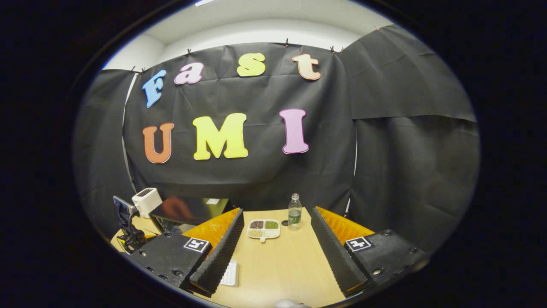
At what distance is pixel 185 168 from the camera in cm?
70.7

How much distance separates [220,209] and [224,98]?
0.674 m

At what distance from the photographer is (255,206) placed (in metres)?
0.789

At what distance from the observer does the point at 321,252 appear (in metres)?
0.383

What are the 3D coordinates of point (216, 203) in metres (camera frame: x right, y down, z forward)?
(-0.240, 0.219, 0.499)

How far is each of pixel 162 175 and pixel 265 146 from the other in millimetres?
736

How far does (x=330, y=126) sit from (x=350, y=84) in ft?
1.377

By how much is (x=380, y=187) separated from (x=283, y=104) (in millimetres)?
786

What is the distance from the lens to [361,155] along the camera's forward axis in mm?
743

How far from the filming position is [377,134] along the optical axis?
602 mm

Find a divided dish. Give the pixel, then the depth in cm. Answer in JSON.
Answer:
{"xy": [264, 229], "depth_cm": 55.0}

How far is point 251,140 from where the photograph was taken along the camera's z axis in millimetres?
753

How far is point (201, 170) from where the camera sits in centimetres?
73.0

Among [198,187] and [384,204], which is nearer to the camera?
[384,204]

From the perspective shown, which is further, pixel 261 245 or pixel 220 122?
pixel 220 122

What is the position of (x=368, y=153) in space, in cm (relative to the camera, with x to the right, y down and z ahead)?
(56.5, -2.1, 68.4)

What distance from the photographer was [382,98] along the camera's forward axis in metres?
0.492
